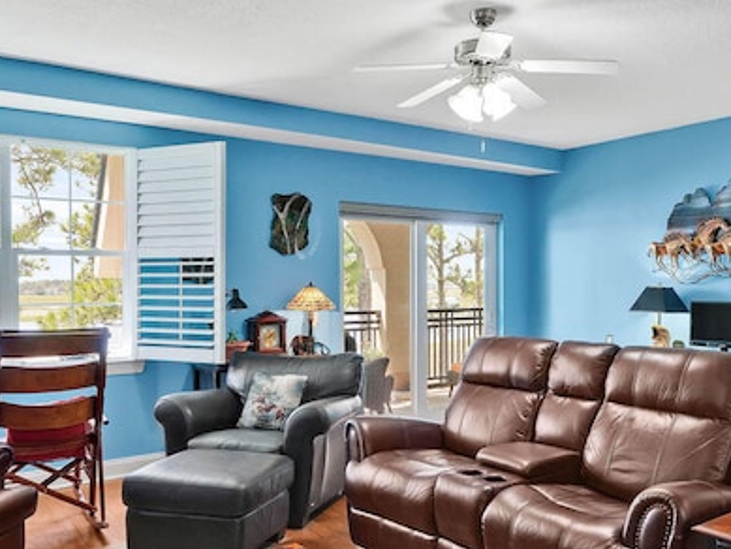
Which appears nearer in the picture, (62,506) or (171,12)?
(171,12)

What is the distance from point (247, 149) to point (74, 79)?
1.39 meters

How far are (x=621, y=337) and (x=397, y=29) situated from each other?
381 centimetres

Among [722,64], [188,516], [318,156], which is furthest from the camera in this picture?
[318,156]

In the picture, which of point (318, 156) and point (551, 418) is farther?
point (318, 156)

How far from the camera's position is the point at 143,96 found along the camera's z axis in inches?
177

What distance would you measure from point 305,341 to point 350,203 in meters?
1.27

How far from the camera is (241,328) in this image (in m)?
5.28

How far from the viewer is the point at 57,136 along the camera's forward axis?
466 cm

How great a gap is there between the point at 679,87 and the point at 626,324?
2.30 meters

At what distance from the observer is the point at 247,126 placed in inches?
194

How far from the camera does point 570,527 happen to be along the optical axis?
7.69 feet

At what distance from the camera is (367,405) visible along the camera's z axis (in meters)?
5.24

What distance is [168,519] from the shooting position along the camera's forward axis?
3.22 m

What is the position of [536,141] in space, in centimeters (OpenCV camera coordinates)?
(154, -119, 628)

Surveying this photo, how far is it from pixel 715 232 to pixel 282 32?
3.63 metres

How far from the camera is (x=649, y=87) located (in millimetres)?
4487

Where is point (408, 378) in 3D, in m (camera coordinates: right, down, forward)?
(0.40, 0.95, 6.34)

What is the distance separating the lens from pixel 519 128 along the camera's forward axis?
5.70 meters

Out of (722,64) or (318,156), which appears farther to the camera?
(318,156)

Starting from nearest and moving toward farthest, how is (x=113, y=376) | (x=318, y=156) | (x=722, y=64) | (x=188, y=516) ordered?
(x=188, y=516) < (x=722, y=64) < (x=113, y=376) < (x=318, y=156)

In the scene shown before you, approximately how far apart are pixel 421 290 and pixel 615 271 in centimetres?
174

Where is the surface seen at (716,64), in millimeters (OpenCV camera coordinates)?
(2048, -1220, 4017)
